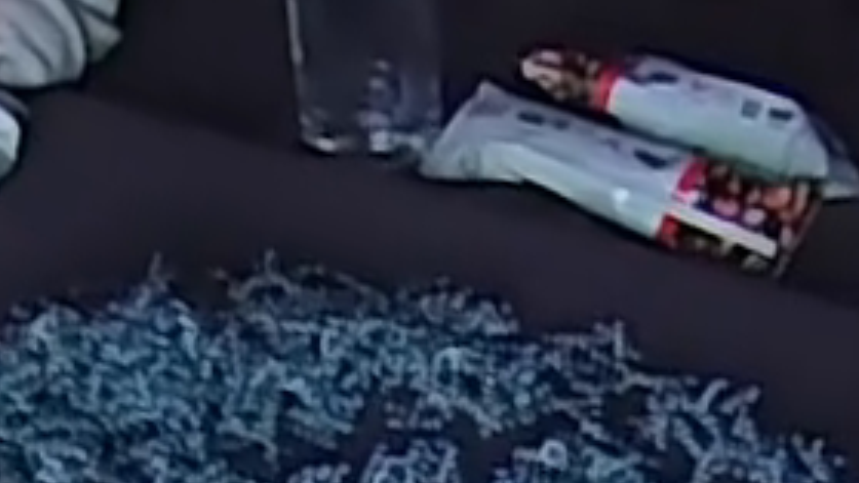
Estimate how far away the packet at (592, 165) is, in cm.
72.7
